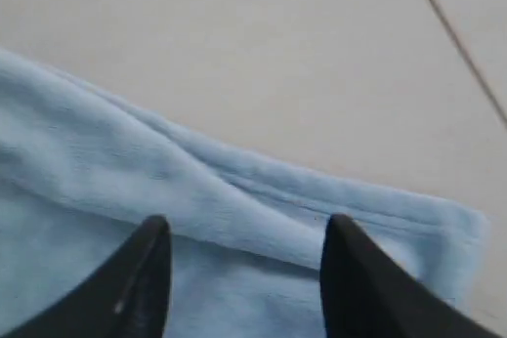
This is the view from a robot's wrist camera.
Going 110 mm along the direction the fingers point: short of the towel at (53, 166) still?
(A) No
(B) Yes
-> (B) Yes
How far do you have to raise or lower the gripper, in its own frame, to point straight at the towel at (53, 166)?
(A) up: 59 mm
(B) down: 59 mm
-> (B) down: 59 mm
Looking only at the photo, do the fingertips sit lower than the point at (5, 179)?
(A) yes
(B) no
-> (A) yes
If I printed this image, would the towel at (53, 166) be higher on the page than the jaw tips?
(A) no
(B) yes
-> (B) yes
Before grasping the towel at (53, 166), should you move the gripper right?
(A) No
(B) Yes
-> (A) No
